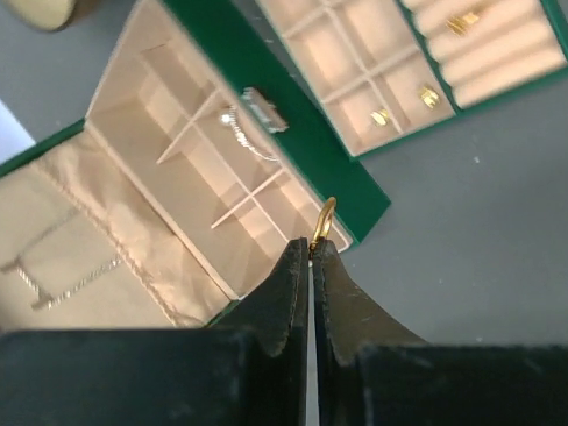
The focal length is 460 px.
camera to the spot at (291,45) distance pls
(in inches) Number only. 12.2
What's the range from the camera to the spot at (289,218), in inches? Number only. 16.0
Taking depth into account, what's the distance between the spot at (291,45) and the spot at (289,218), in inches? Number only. 6.1
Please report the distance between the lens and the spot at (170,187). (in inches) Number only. 17.5
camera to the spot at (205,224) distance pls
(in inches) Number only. 17.7
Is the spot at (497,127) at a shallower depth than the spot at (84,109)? yes
